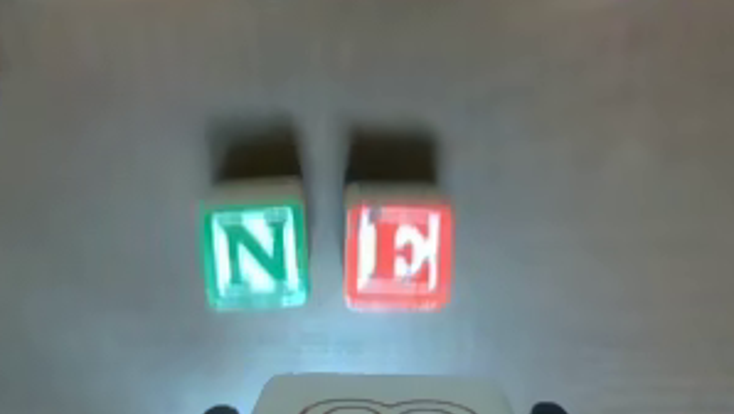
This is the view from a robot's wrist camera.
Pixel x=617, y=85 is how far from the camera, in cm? 25.4
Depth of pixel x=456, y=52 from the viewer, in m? 0.248
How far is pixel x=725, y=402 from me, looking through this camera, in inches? 11.0
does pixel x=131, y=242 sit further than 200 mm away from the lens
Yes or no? Yes
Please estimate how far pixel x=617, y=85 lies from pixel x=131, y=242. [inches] 6.4
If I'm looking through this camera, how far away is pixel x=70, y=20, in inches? 9.4
